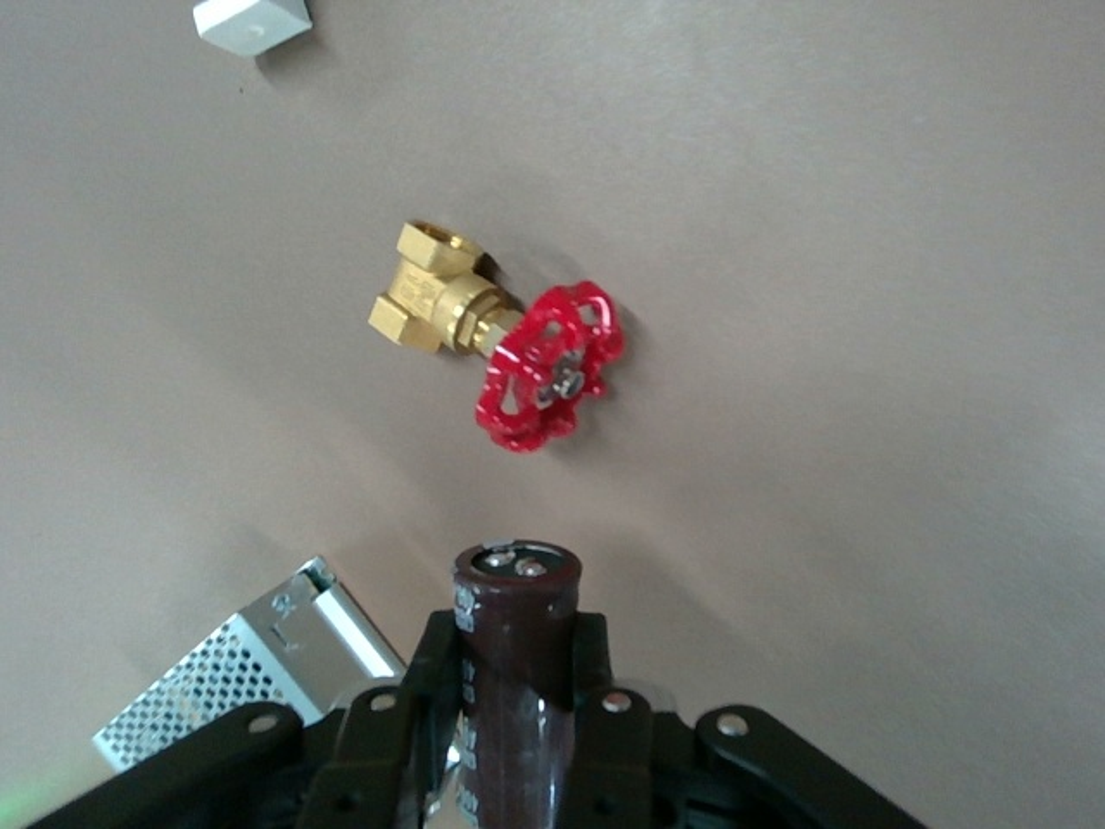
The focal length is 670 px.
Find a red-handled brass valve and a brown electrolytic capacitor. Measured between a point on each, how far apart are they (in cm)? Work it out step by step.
Red-handled brass valve: pixel (546, 353), depth ~ 16.9 cm
Brown electrolytic capacitor: pixel (515, 588), depth ~ 14.4 cm
Offset across the image ~ 5.3 cm
Depth offset = 16.9 - 14.4 = 2.5 cm
Total distance = sqrt(offset across the image**2 + depth offset**2) = sqrt(5.3**2 + 2.5**2) = 5.9 cm
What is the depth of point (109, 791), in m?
0.094
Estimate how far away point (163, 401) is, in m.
0.265
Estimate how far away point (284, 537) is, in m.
0.264
